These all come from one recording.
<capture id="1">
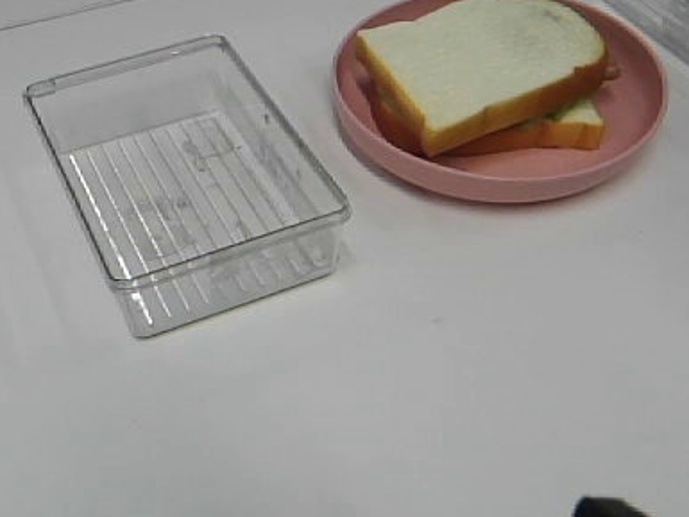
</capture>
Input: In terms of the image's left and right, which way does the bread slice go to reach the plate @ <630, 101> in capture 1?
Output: right
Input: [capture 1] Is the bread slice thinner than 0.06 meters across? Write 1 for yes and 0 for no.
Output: 0
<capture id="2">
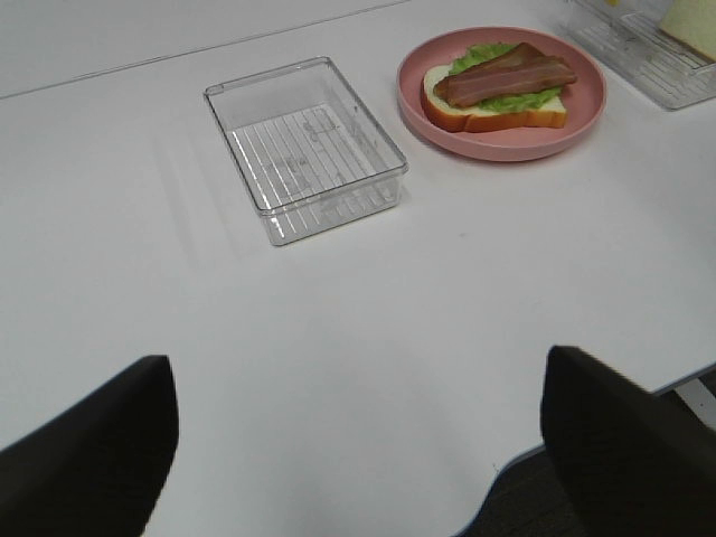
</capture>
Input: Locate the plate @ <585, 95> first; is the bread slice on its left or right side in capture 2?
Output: left
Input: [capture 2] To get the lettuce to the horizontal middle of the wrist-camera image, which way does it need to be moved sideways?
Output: left
